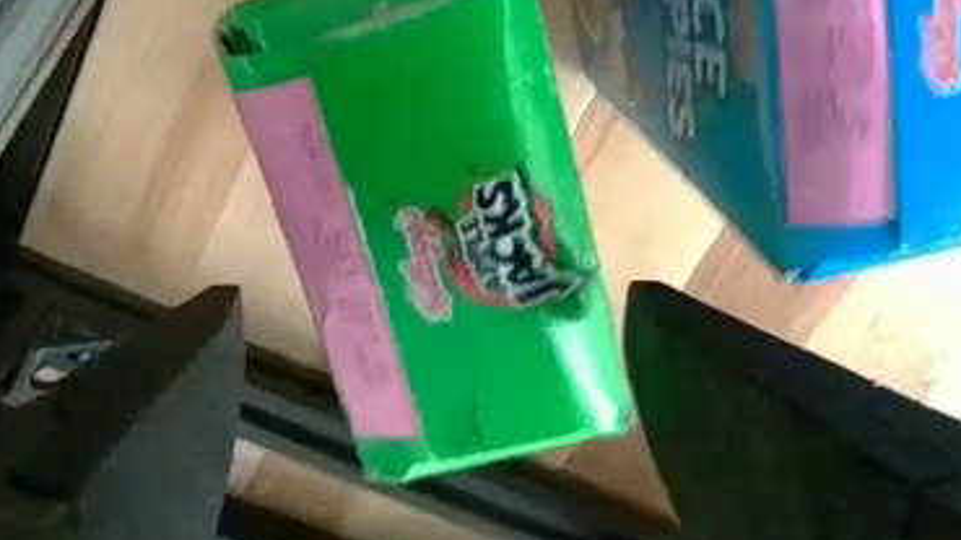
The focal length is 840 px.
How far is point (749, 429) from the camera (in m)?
0.077
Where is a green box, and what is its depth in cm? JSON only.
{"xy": [424, 198], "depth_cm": 11.0}
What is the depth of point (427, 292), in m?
0.115
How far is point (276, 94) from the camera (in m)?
0.108
